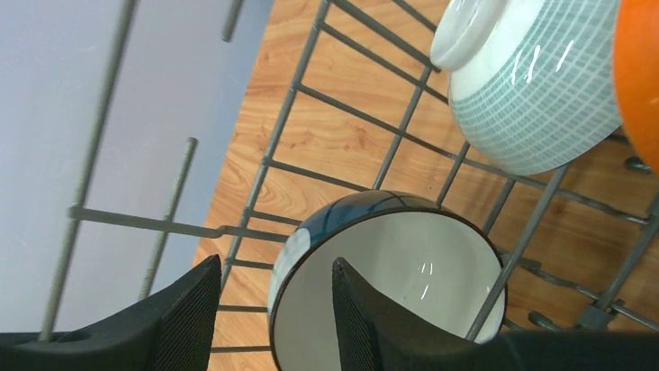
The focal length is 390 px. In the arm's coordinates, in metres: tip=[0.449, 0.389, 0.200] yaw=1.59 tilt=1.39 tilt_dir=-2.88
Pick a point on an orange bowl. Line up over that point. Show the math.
Orange bowl: at (646, 24)
Where the gripper would land: (305, 270)
Gap right in the image ≈ 0.117 m
Gap up in the image ≈ 0.053 m
Image right, in the arm's axes = (cos(yaw), sin(yaw)) = (cos(1.59), sin(1.59)) = (-0.019, 1.000)
Image up, in the arm's axes = (-sin(yaw), cos(yaw)) = (-1.000, -0.019)
Move = gap right × image right + gap up × image up = 0.117 × (-0.019, 1.000) + 0.053 × (-1.000, -0.019) = (-0.055, 0.116) m
New position = tip + move = (0.449, 0.389) + (-0.055, 0.116) = (0.394, 0.505) m
Distance to move = √((-0.055)² + 0.116²) = 0.128 m
Already lined up (within 0.02 m)? 0.128 ≥ 0.02, so no
